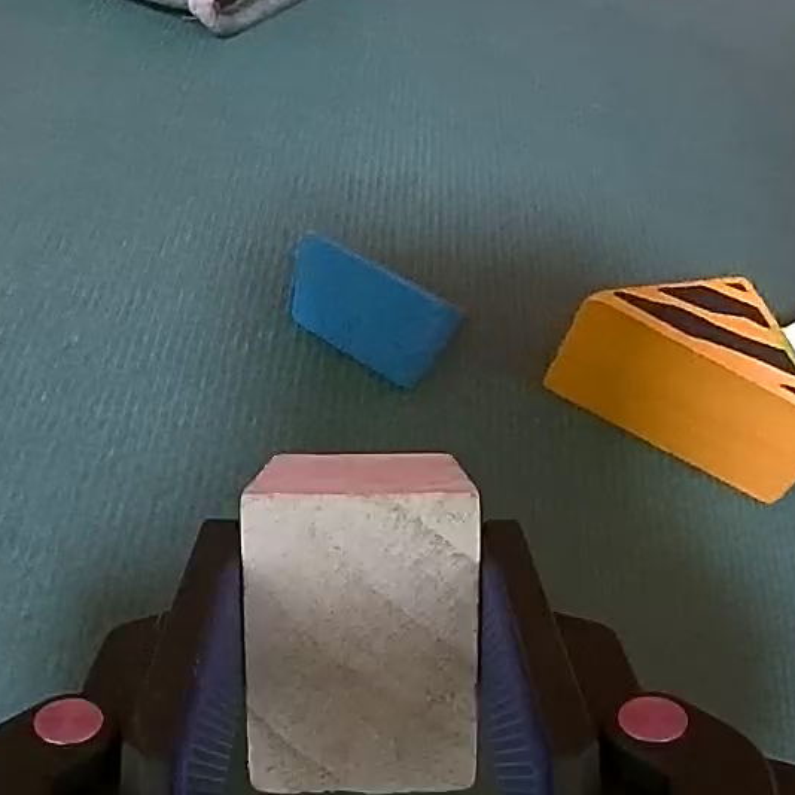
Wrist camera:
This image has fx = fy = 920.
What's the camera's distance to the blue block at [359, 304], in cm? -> 17.7
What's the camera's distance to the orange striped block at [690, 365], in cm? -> 16.9
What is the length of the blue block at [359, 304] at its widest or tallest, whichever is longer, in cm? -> 3.3
